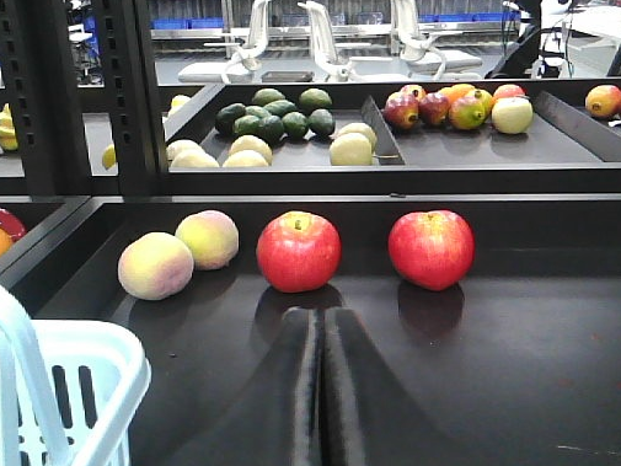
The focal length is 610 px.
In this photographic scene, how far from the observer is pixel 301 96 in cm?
147.2

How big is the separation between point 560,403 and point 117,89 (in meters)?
0.623

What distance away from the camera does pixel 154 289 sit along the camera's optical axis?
68.1 centimetres

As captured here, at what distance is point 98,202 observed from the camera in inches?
32.36

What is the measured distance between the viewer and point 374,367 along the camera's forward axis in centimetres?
9.5

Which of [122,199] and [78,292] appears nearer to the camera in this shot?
[78,292]

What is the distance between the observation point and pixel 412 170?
0.880m

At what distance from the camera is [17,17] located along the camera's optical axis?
0.756 metres

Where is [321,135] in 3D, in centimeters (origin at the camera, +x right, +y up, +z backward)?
(2.2, 21.2, -131.6)

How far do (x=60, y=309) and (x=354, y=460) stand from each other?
25.71 inches

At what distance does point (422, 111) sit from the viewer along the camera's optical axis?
1354mm

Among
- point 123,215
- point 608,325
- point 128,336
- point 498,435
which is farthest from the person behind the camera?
point 123,215

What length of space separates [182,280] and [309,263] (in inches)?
5.85

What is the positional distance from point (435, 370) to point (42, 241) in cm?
46.1

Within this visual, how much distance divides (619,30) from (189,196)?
2165mm

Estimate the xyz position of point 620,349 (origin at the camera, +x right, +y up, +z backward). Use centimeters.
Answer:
(29.6, -11.2, -59.1)

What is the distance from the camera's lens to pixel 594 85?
57.40 inches

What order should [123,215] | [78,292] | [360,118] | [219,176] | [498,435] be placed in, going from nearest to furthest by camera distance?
[498,435]
[78,292]
[123,215]
[219,176]
[360,118]

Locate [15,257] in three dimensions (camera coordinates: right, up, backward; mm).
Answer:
(-320, -26, -673)

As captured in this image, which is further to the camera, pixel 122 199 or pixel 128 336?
pixel 122 199

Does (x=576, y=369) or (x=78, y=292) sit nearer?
(x=576, y=369)

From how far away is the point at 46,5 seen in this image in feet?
2.574

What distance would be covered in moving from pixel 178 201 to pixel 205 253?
0.363 feet
